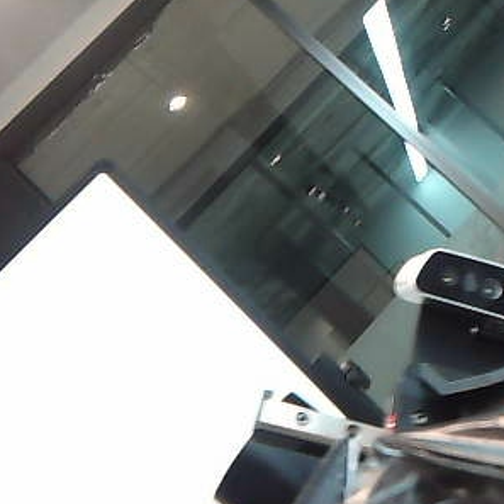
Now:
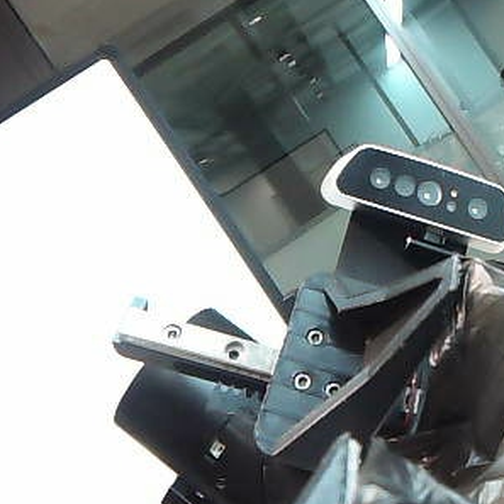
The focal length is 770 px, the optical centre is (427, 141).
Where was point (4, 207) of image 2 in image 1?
[31, 331]
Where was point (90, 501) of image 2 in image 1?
out of view
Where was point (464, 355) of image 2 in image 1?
moved
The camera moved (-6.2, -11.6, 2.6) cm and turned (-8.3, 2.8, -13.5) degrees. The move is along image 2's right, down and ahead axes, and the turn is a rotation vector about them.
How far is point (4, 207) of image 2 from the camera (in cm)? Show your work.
Match in image 1: (31, 331)
Lens distortion: small
Without the rotation = (31, 331) rotated by (8.3, -2.8, 13.5) degrees = (-32, 118)
Parallax in y = 118 − 207 = -89 px
Pixels from centre = 118 − 141 = -23 px
Depth = (focal length × move down − pixels from centre × move ahead) ÷ parallax = (770 × (-11.6) − (-23) × 2.6) ÷ (-89) = (-8932 − (-59.8)) ÷ (-89) = -8872.2 ÷ (-89) = 99.7 cm
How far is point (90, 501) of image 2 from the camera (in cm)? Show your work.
Match in image 1: out of view, so can't triangulate
Estimated depth ≈ 94.4 cm
